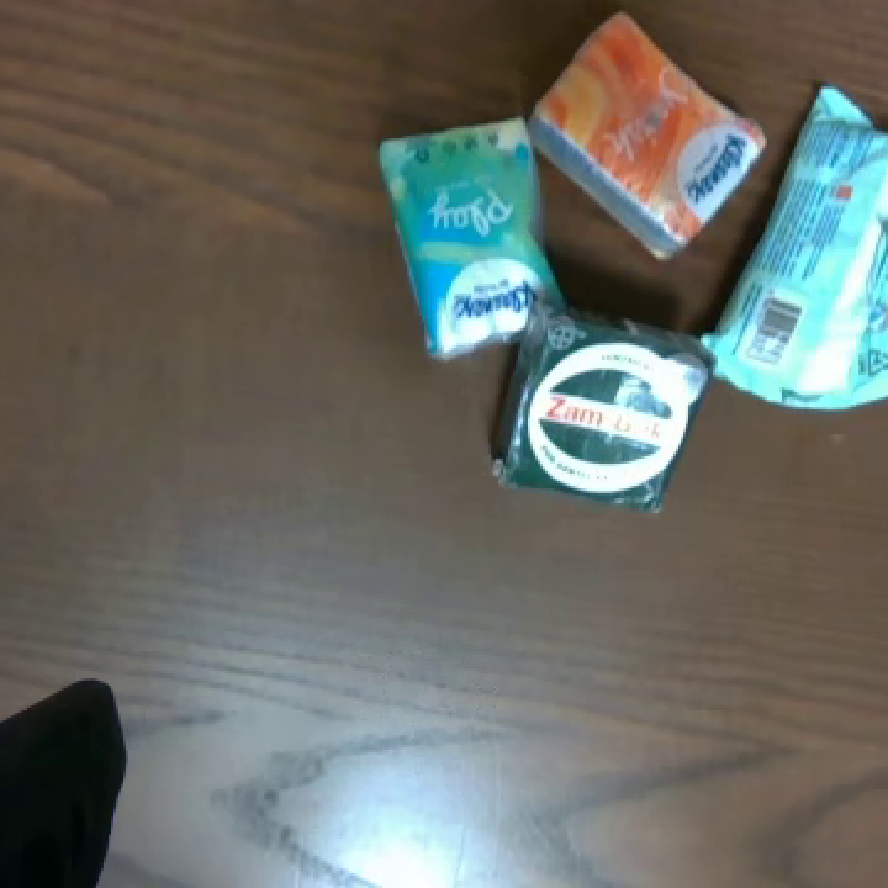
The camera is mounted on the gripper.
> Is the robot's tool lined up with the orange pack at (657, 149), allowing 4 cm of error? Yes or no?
No
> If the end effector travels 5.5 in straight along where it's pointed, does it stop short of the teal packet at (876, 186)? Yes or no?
Yes
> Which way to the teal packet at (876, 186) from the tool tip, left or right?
With the gripper as reference, the teal packet at (876, 186) sits to the right.
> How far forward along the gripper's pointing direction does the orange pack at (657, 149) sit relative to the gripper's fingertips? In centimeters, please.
Along the gripper's pointing direction, the orange pack at (657, 149) lies ahead of the fingertips by 22.9 cm.
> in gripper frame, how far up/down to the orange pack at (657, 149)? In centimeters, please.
In the gripper's frame, the vertical correction needed to align with the orange pack at (657, 149) is 4.2 cm up.
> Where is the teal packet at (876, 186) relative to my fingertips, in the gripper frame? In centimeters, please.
In the end effector's own frame, reaching the teal packet at (876, 186) takes a move of 13.6 cm right, 2.9 cm up and 23.3 cm forward.
